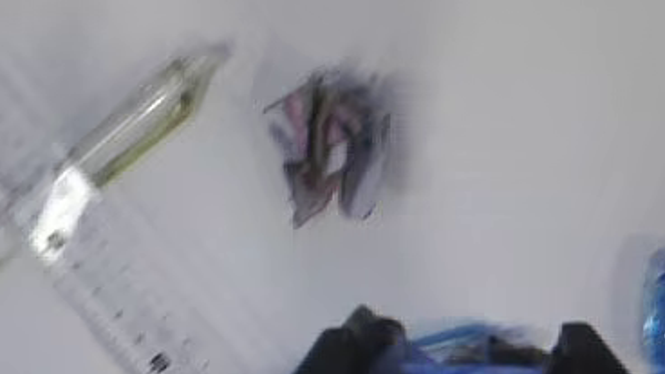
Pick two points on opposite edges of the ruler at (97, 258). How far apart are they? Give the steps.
Real size ≈ 3.4 cm
Edge pixels: (58, 292), (138, 225)
Size in pixels = sqrt((138 - 58)^2 + (292 - 225)^2) = 104 px
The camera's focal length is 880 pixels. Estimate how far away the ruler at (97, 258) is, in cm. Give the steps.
Distance = focal length * real size / size in pixels = 880 * 3.4 / 104 = 28.8 cm
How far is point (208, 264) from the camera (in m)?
0.295
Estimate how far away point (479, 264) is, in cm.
29.8
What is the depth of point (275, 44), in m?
0.288
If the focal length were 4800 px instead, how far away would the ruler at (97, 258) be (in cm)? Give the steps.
Distance = focal length * real size / size in pixels = 4800 * 3.4 / 104 = 156.9 cm
